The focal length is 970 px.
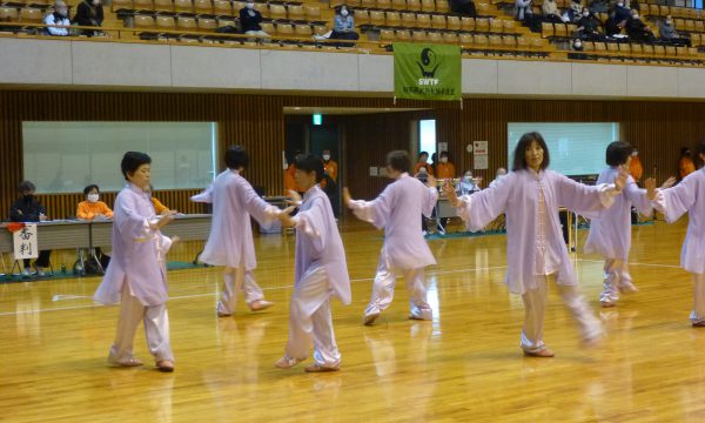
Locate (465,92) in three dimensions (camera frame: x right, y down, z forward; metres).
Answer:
(2.53, -2.66, 21.72)

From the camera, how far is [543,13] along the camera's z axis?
84.4ft

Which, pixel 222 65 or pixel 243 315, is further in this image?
pixel 222 65

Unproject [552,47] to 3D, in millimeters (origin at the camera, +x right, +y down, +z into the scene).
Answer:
(4838, -3958, 23516)

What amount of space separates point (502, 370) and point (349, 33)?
562 inches

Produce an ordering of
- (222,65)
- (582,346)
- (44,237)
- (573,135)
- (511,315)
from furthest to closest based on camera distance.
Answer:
(573,135) → (222,65) → (44,237) → (511,315) → (582,346)

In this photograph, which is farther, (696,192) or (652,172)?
(652,172)

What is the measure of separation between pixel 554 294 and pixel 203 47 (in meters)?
9.55

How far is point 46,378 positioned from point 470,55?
15.8 m

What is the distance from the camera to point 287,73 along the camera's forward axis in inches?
761

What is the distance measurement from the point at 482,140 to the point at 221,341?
53.5 ft

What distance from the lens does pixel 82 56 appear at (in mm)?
16984

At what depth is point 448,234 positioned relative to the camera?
19859 millimetres

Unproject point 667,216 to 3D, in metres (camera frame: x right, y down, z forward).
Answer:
(2.79, 0.05, 8.60)

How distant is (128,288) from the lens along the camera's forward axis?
7.41 meters

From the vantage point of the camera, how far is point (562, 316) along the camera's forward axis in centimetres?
969

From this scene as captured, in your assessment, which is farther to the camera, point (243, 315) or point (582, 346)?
point (243, 315)

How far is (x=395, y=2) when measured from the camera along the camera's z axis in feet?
78.1

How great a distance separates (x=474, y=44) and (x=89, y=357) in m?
16.3

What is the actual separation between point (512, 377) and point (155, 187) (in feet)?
46.4

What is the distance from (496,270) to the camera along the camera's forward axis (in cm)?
1366

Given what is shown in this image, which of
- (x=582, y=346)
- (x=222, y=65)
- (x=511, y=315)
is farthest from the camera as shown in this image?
(x=222, y=65)

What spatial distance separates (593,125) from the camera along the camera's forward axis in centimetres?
2634
